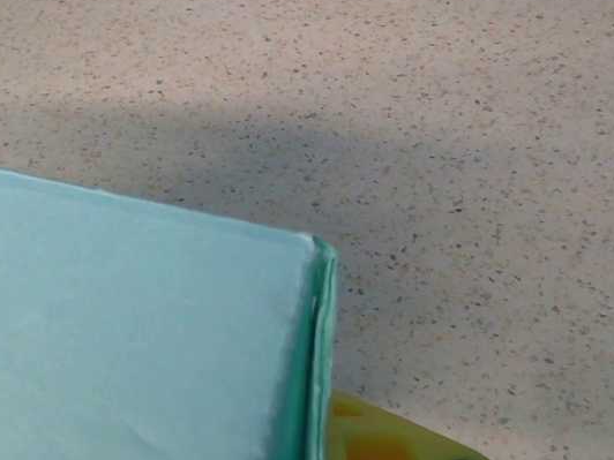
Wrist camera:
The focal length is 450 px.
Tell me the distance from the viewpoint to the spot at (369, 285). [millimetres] About 225 millimetres.
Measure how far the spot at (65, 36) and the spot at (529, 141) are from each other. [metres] About 0.328 metres.
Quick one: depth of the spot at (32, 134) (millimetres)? About 294 millimetres.
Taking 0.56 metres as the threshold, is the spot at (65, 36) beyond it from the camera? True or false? False.
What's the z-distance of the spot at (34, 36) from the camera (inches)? About 13.3 inches.
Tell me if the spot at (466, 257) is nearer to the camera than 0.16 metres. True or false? False.
